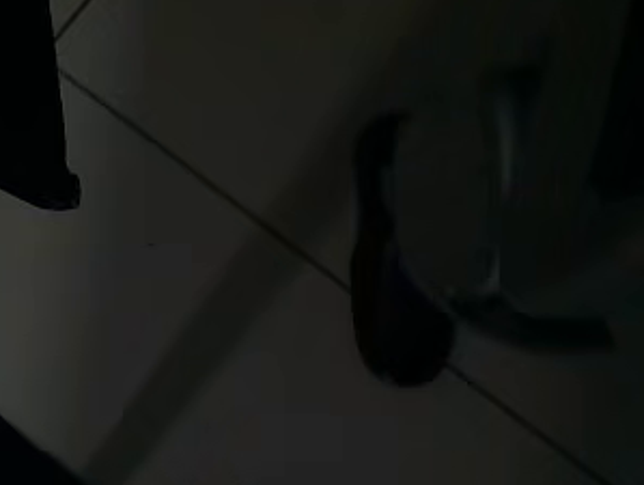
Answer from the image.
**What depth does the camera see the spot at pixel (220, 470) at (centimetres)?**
64.0 cm

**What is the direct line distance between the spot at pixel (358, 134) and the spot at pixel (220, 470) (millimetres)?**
280 mm

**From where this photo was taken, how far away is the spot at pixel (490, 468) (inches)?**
25.2 in

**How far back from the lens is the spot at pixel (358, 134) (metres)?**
0.679 m

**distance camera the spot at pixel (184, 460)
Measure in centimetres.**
64.2 cm

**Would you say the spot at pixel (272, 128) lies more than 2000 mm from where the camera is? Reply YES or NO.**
NO

